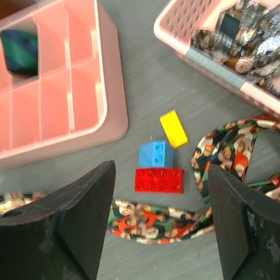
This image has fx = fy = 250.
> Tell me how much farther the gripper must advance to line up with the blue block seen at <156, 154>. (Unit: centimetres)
~11.0 centimetres
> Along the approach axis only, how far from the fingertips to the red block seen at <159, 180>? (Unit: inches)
~3.4 inches
